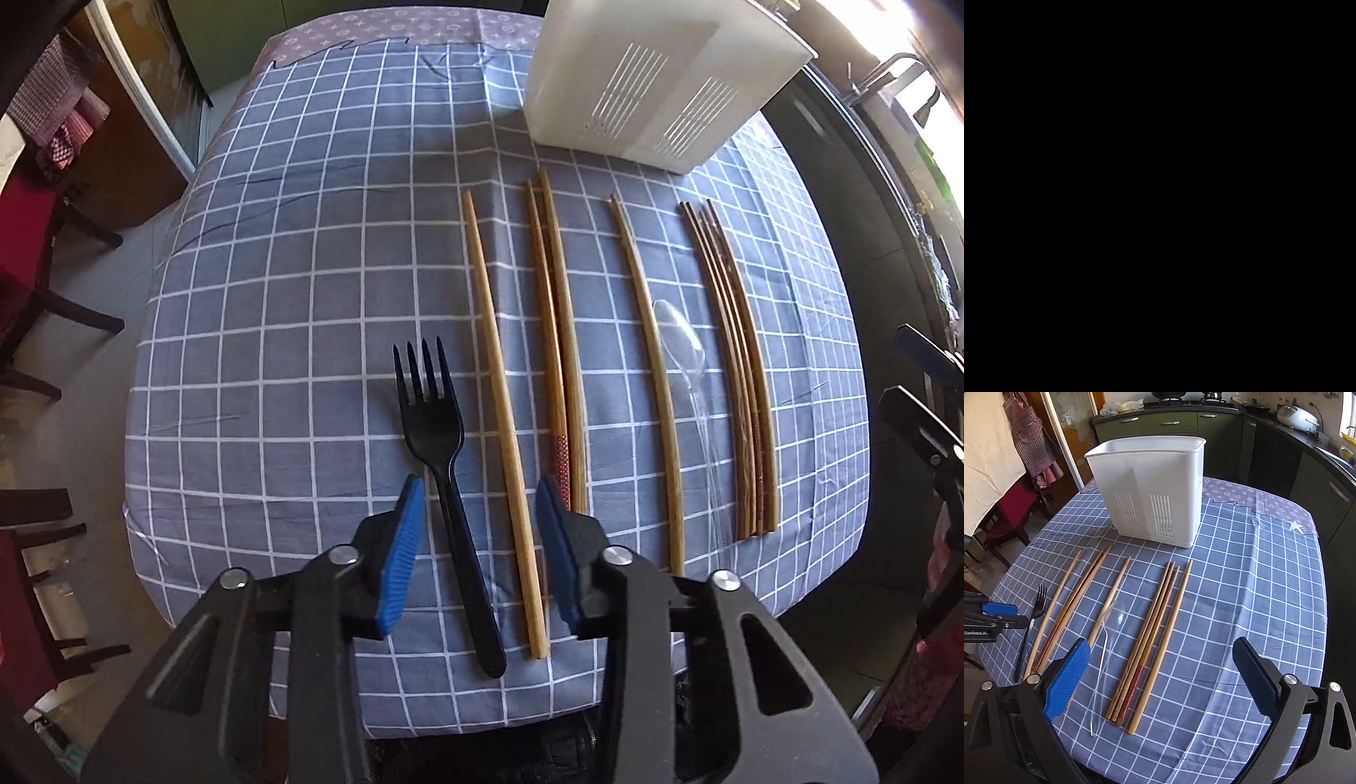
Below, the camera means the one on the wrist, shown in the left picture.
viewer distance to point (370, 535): 8.3 cm
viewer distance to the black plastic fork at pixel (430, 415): 16.2 cm
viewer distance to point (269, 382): 15.6 cm
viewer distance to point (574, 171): 19.8 cm
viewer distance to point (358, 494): 15.5 cm
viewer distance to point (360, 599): 6.4 cm
